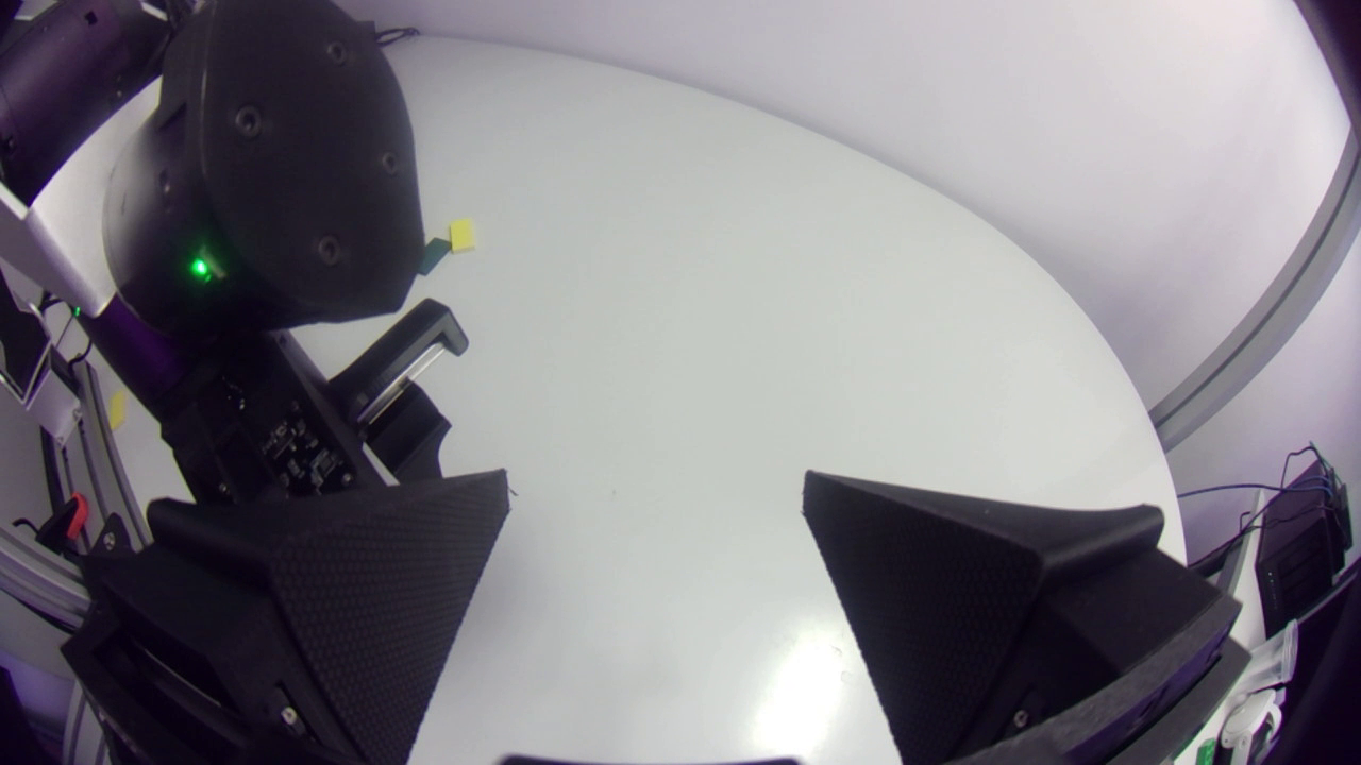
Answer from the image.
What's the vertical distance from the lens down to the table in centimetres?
28.5
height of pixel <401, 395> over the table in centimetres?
13.5
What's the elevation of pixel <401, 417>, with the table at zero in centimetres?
13.3
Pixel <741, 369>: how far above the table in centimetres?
0.0
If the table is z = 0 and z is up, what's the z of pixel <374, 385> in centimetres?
14.4
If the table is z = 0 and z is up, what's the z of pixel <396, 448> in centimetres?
12.8
